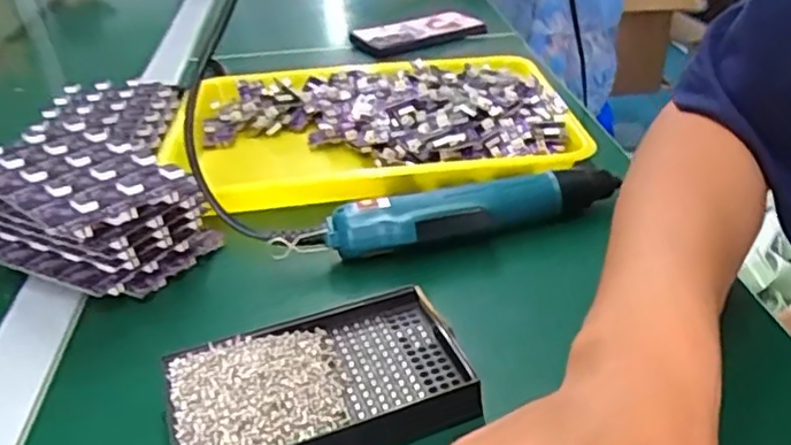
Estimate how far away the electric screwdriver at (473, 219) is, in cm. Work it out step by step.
Opposite edges: (325, 236), (619, 188)
Real span across the line of sight ≈ 20.2 cm
Apparent span = √((619 - 325)² + (236 - 188)²) = 298 px
Focal length ≈ 700 px
Depth = focal length · real span / apparent span = 700 · 20.2 / 298 = 47.4 cm
